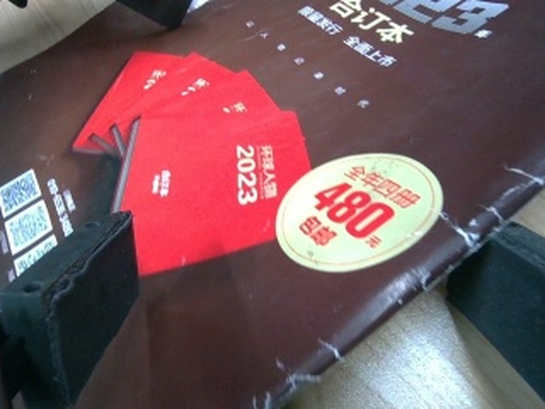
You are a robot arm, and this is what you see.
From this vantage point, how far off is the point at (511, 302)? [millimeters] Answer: ~72 mm
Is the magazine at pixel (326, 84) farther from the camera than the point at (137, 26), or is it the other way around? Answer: the point at (137, 26)
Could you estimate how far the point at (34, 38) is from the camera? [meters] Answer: ~0.225 m
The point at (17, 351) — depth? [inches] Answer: ~2.3 in
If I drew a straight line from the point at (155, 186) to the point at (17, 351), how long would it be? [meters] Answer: ~0.067 m
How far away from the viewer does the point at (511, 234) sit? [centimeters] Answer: ~7.6 cm
